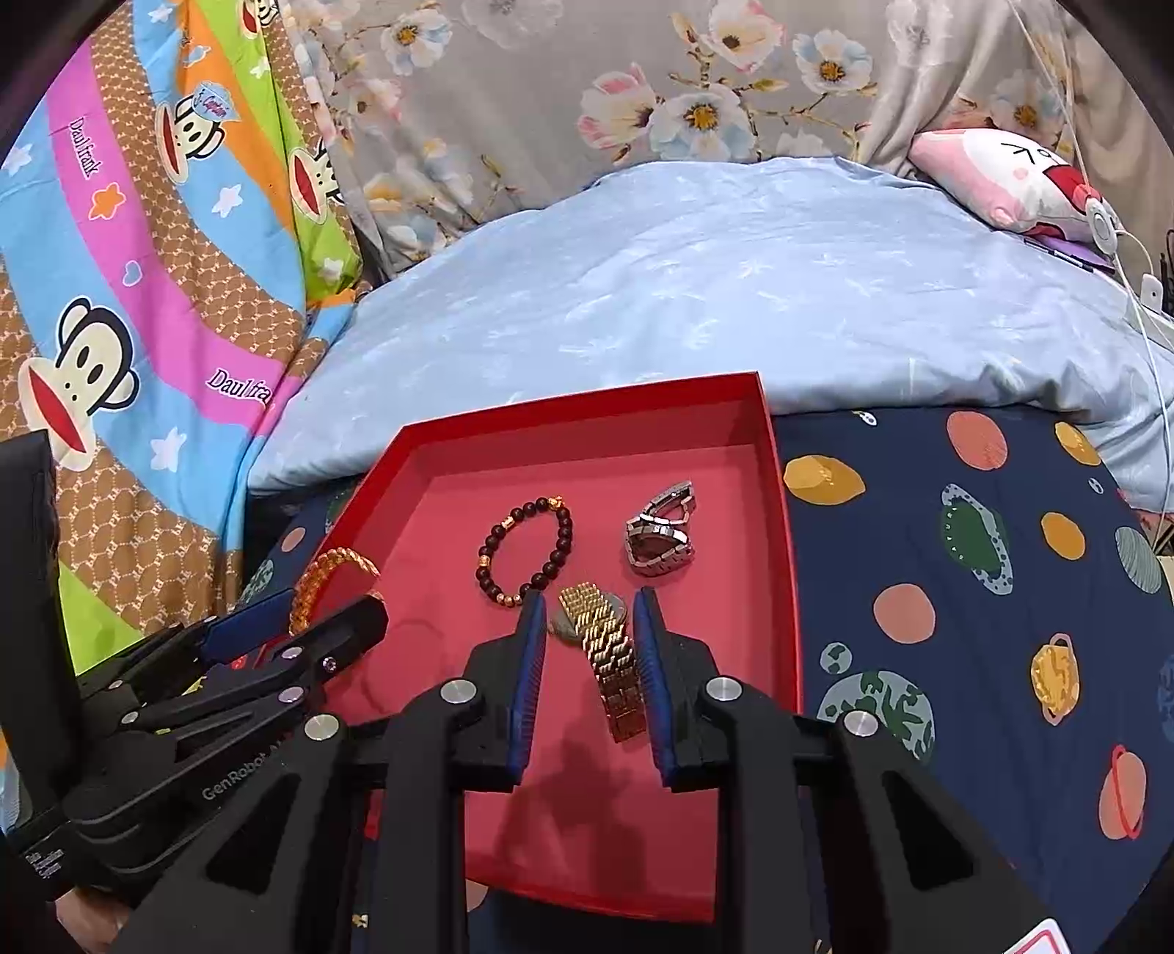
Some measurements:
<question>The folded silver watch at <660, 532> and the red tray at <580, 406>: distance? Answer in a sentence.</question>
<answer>The distance separating the folded silver watch at <660, 532> and the red tray at <580, 406> is roughly 0.098 m.</answer>
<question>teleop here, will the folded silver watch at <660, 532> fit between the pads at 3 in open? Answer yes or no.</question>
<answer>yes</answer>
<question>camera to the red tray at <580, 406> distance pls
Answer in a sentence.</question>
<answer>Measured from the camera, the red tray at <580, 406> is 0.266 m away.</answer>
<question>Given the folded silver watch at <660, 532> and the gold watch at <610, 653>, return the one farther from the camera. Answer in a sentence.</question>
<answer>Measured from the camera, the farther of the folded silver watch at <660, 532> and the gold watch at <610, 653> is the folded silver watch.</answer>
